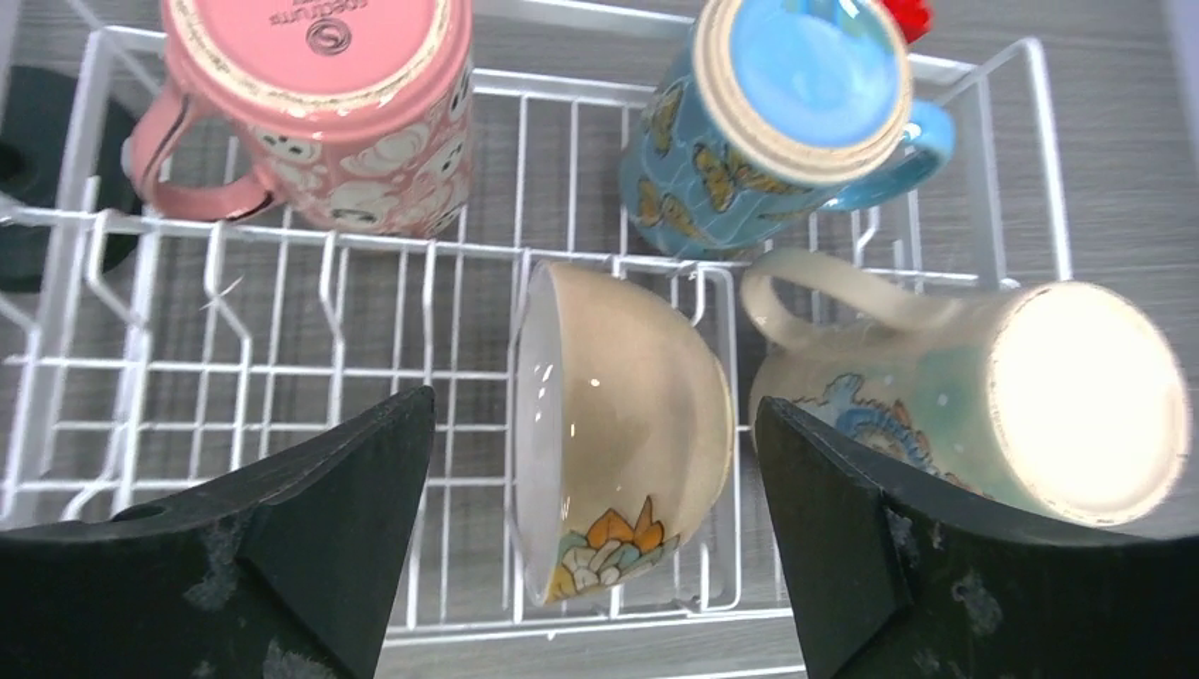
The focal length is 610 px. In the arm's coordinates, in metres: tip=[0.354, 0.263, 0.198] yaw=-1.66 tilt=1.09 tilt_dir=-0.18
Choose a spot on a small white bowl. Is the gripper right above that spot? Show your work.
Small white bowl: at (622, 425)
Spot straight below the gripper: (582, 414)
Offset right in the image ≈ 0.011 m
Offset up in the image ≈ -0.003 m
Image right, in the arm's axes = (cos(yaw), sin(yaw)) = (cos(-1.66), sin(-1.66)) = (-0.089, -0.996)
Image up, in the arm's axes = (-sin(yaw), cos(yaw)) = (0.996, -0.089)
Move = offset right · image right + offset up · image up = 0.011 · (-0.089, -0.996) + (-0.003) · (0.996, -0.089) = (-0.004, -0.011) m
Target = tip + move = (0.354, 0.263) + (-0.004, -0.011) = (0.350, 0.252) m
Distance to move = √((-0.004)² + (-0.011)²) = 0.012 m
Lined up (within 0.02 m)? 0.012 < 0.02, so yes
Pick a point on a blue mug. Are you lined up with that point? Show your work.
Blue mug: at (785, 113)
Spot straight below the gripper: (582, 414)
Offset right in the image ≈ 0.068 m
Offset up in the image ≈ 0.101 m
Image right, in the arm's axes = (cos(yaw), sin(yaw)) = (cos(-1.66), sin(-1.66)) = (-0.089, -0.996)
Image up, in the arm's axes = (-sin(yaw), cos(yaw)) = (0.996, -0.089)
Move = offset right · image right + offset up · image up = 0.068 · (-0.089, -0.996) + 0.101 · (0.996, -0.089) = (0.095, -0.077) m
Target = tip + move = (0.354, 0.263) + (0.095, -0.077) = (0.449, 0.186) m
Distance to move = √(0.095² + (-0.077)²) = 0.122 m
Lined up (within 0.02 m)? 0.122 ≥ 0.02, so no
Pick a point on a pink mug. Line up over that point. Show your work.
Pink mug: at (340, 113)
Spot straight below the gripper: (582, 414)
Offset right in the image ≈ -0.070 m
Offset up in the image ≈ 0.083 m
Image right, in the arm's axes = (cos(yaw), sin(yaw)) = (cos(-1.66), sin(-1.66)) = (-0.089, -0.996)
Image up, in the arm's axes = (-sin(yaw), cos(yaw)) = (0.996, -0.089)
Move = offset right · image right + offset up · image up = -0.070 · (-0.089, -0.996) + 0.083 · (0.996, -0.089) = (0.089, 0.062) m
Target = tip + move = (0.354, 0.263) + (0.089, 0.062) = (0.443, 0.325) m
Distance to move = √(0.089² + 0.062²) = 0.108 m
Lined up to begin with (within 0.02 m)? 0.108 ≥ 0.02, so no
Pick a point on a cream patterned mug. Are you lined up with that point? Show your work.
Cream patterned mug: at (990, 396)
Spot straight below the gripper: (582, 414)
Offset right in the image ≈ 0.118 m
Offset up in the image ≈ 0.007 m
Image right, in the arm's axes = (cos(yaw), sin(yaw)) = (cos(-1.66), sin(-1.66)) = (-0.089, -0.996)
Image up, in the arm's axes = (-sin(yaw), cos(yaw)) = (0.996, -0.089)
Move = offset right · image right + offset up · image up = 0.118 · (-0.089, -0.996) + 0.007 · (0.996, -0.089) = (-0.004, -0.118) m
Target = tip + move = (0.354, 0.263) + (-0.004, -0.118) = (0.350, 0.145) m
Distance to move = √((-0.004)² + (-0.118)²) = 0.118 m
Lined up (within 0.02 m)? 0.118 ≥ 0.02, so no
